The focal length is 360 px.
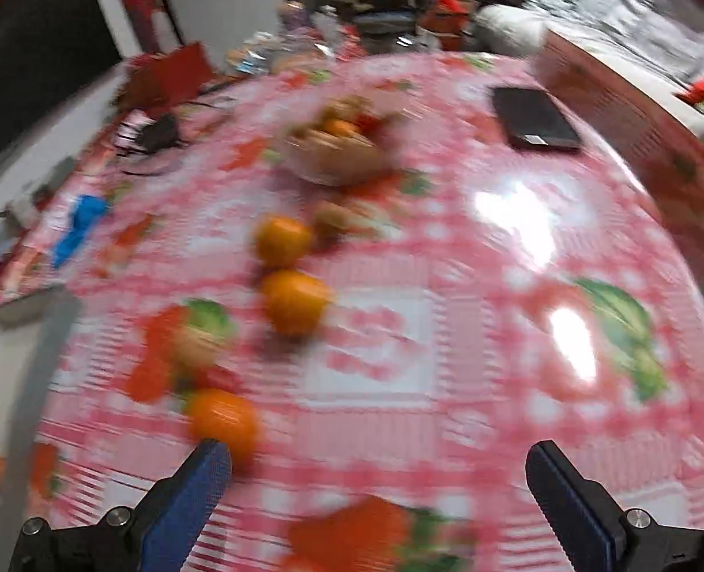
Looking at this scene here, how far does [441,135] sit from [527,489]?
0.989 feet

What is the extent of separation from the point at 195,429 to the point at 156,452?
0.193 ft

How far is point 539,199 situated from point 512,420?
0.563ft

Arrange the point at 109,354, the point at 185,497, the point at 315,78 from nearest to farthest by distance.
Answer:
1. the point at 185,497
2. the point at 109,354
3. the point at 315,78

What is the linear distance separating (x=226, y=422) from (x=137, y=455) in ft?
0.299

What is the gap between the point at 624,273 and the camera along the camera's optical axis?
18.0cm

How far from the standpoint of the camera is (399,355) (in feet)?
0.578

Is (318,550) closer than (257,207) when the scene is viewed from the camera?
Yes

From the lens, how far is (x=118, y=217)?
35.6 cm

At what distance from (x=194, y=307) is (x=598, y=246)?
278 mm

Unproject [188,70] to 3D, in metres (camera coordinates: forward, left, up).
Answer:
(2.150, 1.248, 1.689)

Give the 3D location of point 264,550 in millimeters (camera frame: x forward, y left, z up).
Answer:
(124, 43, -117)

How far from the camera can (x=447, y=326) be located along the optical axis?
18.2cm

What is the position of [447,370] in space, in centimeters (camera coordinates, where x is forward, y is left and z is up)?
(16.6, -4.7, -4.1)

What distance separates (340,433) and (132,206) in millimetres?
368

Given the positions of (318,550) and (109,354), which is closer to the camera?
(318,550)

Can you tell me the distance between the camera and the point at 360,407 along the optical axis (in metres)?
0.162

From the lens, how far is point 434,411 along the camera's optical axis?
154 mm

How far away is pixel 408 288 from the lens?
0.665 ft

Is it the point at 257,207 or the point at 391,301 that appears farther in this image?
the point at 257,207

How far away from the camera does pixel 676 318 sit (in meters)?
0.152

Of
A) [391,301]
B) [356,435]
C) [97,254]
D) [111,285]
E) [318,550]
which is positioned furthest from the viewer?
[97,254]

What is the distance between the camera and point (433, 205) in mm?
246
